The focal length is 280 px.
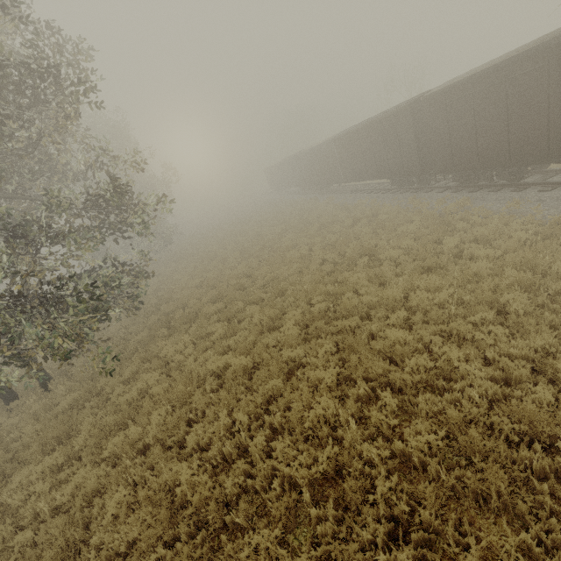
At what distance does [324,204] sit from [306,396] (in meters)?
22.3

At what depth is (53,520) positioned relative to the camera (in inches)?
215

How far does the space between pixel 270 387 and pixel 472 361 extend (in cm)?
439

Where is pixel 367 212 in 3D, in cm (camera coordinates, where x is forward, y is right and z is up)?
(1767, 549, 428)

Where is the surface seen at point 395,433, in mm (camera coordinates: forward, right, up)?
(5133, 2109, -2799)

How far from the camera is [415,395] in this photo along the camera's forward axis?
560cm

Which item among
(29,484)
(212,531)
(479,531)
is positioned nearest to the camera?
(479,531)

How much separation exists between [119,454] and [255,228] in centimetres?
2308

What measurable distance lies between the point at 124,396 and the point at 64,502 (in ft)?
8.55

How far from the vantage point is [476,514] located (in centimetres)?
377

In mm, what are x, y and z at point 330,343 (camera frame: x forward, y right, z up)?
(7289, 1310, -1629)

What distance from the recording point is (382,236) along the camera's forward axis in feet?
43.4

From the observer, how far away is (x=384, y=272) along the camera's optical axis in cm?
966

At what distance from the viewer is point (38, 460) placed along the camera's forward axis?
24.6 feet

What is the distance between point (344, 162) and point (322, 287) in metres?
16.2

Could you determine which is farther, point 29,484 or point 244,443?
point 29,484

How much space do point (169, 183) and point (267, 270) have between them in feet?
81.6

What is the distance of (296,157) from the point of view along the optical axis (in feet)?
107

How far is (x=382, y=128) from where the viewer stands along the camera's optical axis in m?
16.8

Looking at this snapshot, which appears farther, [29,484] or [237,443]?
[29,484]

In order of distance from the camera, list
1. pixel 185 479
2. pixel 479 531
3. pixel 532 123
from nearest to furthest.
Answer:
pixel 479 531
pixel 185 479
pixel 532 123

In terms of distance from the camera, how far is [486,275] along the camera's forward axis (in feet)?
25.0

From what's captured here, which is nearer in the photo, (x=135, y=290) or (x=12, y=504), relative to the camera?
(x=12, y=504)
